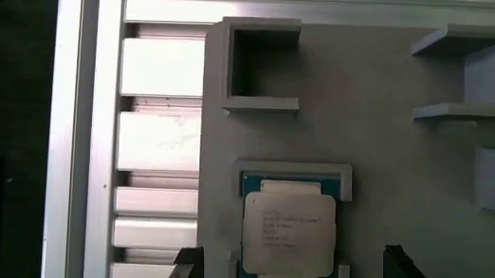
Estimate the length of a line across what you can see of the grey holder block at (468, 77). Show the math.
Actual size ≈ 3.9 cm
Edges: (467, 25), (469, 117)
Size in pixels = √((469 − 467)² + (117 − 25)²) = 92 px
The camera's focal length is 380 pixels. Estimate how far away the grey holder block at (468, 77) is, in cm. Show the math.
Distance = focal length × actual size ÷ size in pixels = 380 × 3.9 ÷ 92 = 16.1 cm
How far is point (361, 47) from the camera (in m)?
0.20
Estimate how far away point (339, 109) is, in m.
0.19
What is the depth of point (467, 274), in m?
0.19
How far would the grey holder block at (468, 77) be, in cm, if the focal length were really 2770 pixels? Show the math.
Distance = focal length × actual size ÷ size in pixels = 2770 × 3.9 ÷ 92 = 117.4 cm
